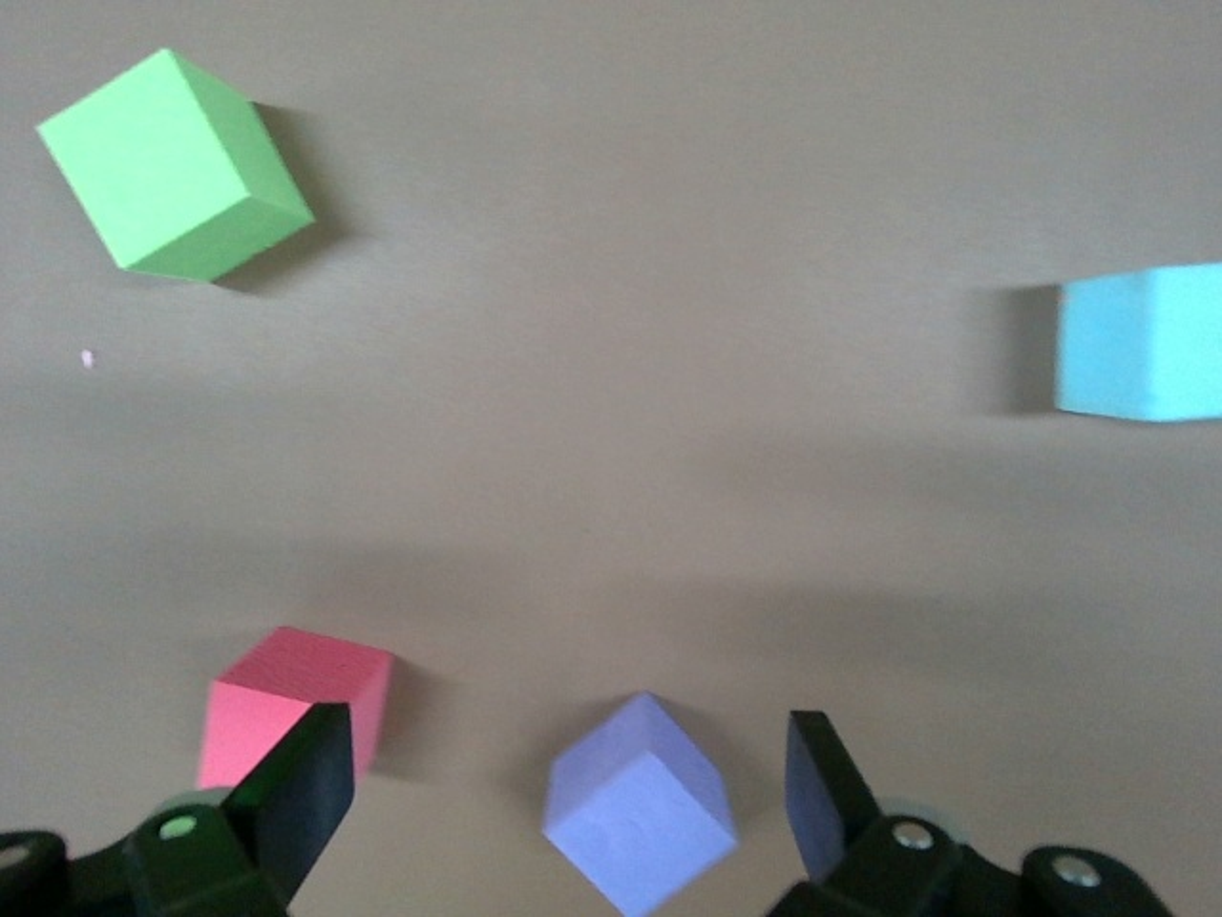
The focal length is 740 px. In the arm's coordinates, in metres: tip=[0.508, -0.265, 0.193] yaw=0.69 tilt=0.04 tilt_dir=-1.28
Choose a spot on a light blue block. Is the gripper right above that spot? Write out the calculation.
Light blue block: pixel (638, 816)
Spot straight below the gripper: (603, 541)
Gap right in the image ~ 0.015 m
Gap up in the image ~ -0.109 m
Image right, in the arm's axes = (cos(yaw), sin(yaw)) = (cos(0.69), sin(0.69)) = (0.771, 0.637)
Image up, in the arm's axes = (-sin(yaw), cos(yaw)) = (-0.637, 0.771)
Move = gap right * image right + gap up * image up = 0.015 * (0.771, 0.637) + (-0.109) * (-0.637, 0.771) = (0.081, -0.074) m
Target = tip + move = (0.508, -0.265) + (0.081, -0.074) = (0.589, -0.339) m
Distance to move = sqrt(0.081**2 + (-0.074)**2) = 0.110 m
Lined up (within 0.02 m)? 0.110 >= 0.02, so no
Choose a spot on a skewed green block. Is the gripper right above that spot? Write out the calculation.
Skewed green block: pixel (167, 157)
Spot straight below the gripper: (603, 541)
Gap right in the image ~ -0.161 m
Gap up in the image ~ 0.168 m
Image right, in the arm's axes = (cos(yaw), sin(yaw)) = (cos(0.69), sin(0.69)) = (0.771, 0.637)
Image up, in the arm's axes = (-sin(yaw), cos(yaw)) = (-0.637, 0.771)
Move = gap right * image right + gap up * image up = -0.161 * (0.771, 0.637) + 0.168 * (-0.637, 0.771) = (-0.231, 0.027) m
Target = tip + move = (0.508, -0.265) + (-0.231, 0.027) = (0.277, -0.238) m
Distance to move = sqrt((-0.231)**2 + 0.027**2) = 0.233 m
Lined up (within 0.02 m)? 0.233 >= 0.02, so no
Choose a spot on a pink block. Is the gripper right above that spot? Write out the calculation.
Pink block: pixel (294, 669)
Spot straight below the gripper: (603, 541)
Gap right in the image ~ -0.144 m
Gap up in the image ~ -0.051 m
Image right, in the arm's axes = (cos(yaw), sin(yaw)) = (cos(0.69), sin(0.69)) = (0.771, 0.637)
Image up, in the arm's axes = (-sin(yaw), cos(yaw)) = (-0.637, 0.771)
Move = gap right * image right + gap up * image up = -0.144 * (0.771, 0.637) + (-0.051) * (-0.637, 0.771) = (-0.079, -0.131) m
Target = tip + move = (0.508, -0.265) + (-0.079, -0.131) = (0.429, -0.396) m
Distance to move = sqrt((-0.079)**2 + (-0.131)**2) = 0.153 m
Lined up (within 0.02 m)? 0.153 >= 0.02, so no
